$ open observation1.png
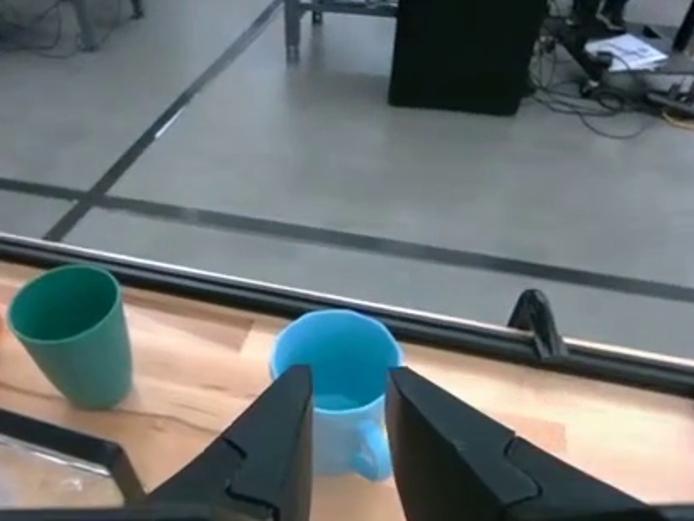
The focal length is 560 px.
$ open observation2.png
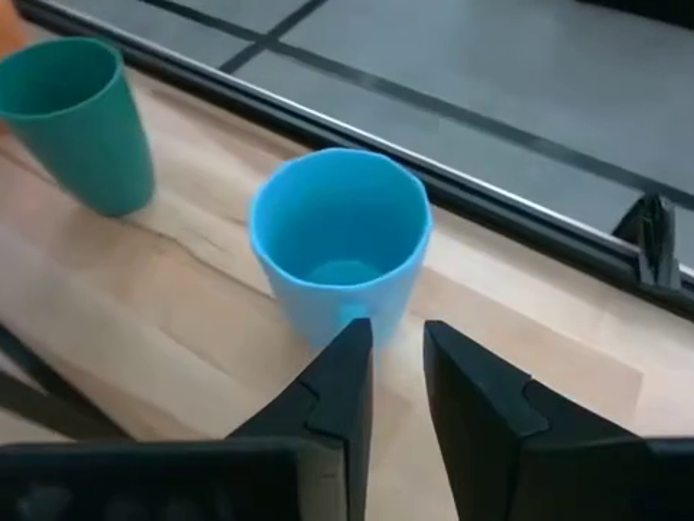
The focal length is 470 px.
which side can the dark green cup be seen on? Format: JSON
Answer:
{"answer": "left"}
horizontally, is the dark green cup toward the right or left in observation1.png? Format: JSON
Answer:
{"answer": "left"}
